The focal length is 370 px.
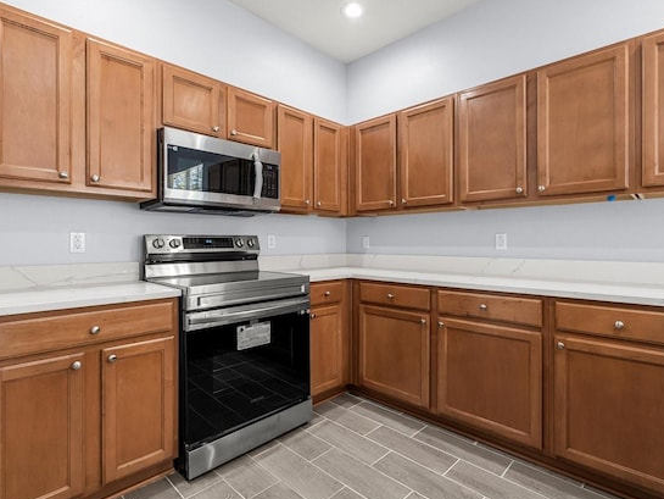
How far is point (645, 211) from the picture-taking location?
2037 millimetres

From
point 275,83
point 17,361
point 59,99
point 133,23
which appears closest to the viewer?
point 17,361

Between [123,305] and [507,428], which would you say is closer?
[123,305]

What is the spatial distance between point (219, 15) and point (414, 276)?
2349mm

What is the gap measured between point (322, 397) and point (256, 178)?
5.46 feet

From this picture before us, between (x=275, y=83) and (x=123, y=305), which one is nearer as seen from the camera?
(x=123, y=305)

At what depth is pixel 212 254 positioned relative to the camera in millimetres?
2595

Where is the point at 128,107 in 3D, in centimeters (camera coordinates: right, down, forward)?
(-111, -77, 203)

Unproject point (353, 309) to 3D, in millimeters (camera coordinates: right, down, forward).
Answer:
(174, 467, 2870)

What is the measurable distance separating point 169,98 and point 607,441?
2921 millimetres

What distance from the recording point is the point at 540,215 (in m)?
2.45

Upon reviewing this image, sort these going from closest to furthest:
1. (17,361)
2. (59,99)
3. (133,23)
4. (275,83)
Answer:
1. (17,361)
2. (59,99)
3. (133,23)
4. (275,83)

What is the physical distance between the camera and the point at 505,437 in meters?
2.07

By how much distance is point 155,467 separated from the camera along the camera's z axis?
188 centimetres

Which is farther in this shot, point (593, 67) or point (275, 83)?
point (275, 83)

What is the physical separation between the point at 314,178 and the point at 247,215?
0.62 m

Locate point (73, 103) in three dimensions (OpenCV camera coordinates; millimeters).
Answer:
(-1279, -724, 1852)

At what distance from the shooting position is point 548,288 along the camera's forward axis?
1.93 m

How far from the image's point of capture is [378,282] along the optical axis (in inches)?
107

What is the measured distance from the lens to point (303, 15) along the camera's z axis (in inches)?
112

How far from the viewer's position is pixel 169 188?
2.12 metres

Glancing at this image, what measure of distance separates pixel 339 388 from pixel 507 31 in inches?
114

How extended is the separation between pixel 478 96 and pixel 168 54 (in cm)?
206
